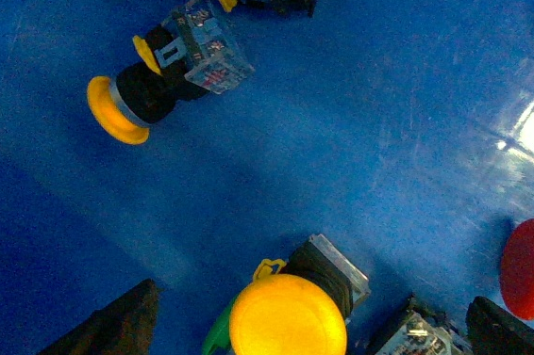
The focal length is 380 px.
I want to touch the yellow button near <287, 324>. How should I move, in my own frame? Report lengths in cm.
0.6 cm left; 1.2 cm down; 0.1 cm forward.

